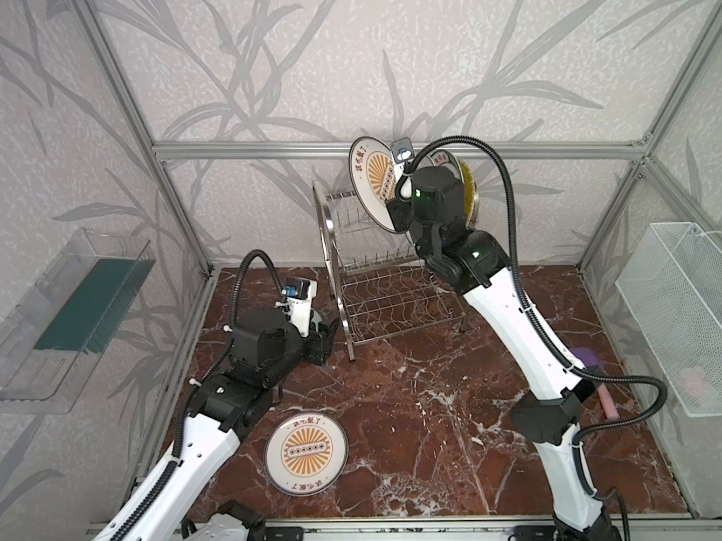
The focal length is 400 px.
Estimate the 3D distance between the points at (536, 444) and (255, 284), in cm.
90.2
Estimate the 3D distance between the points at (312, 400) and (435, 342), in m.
0.35
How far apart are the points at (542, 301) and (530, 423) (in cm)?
67.1
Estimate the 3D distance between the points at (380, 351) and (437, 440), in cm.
26.7
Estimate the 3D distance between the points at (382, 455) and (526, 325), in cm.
50.1
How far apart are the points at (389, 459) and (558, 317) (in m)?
0.62
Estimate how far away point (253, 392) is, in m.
0.52
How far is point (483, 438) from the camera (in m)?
0.89
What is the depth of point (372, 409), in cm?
94.0
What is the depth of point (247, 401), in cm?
50.6
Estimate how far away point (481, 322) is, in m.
1.11
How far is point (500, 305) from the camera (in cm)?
52.1
